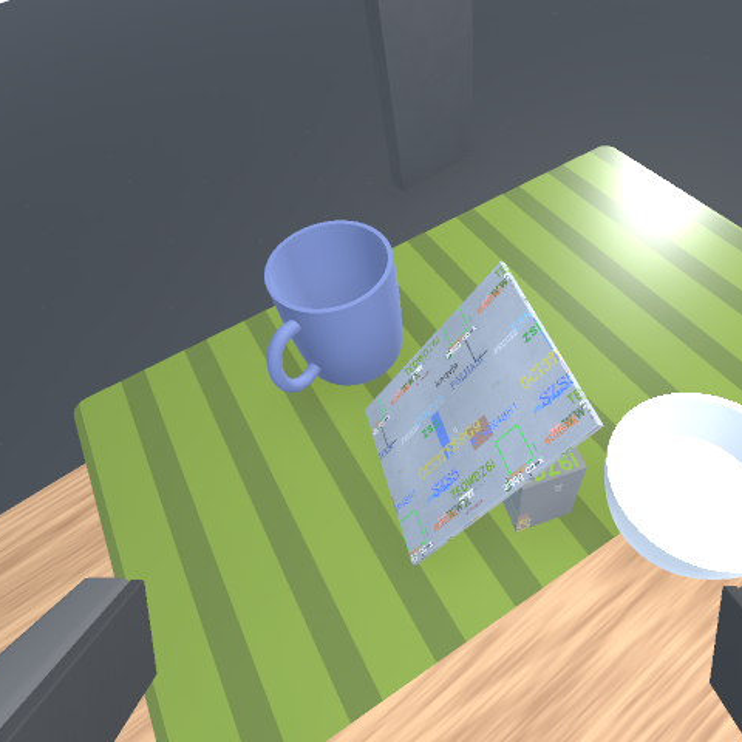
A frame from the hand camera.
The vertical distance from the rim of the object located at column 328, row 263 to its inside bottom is 8.5 centimetres.
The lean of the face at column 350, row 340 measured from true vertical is 1°.
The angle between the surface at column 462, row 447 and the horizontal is 46°.
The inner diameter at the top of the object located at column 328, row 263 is 8.2 centimetres.
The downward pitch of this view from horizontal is 53°.
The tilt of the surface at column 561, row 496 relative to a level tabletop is 90°.
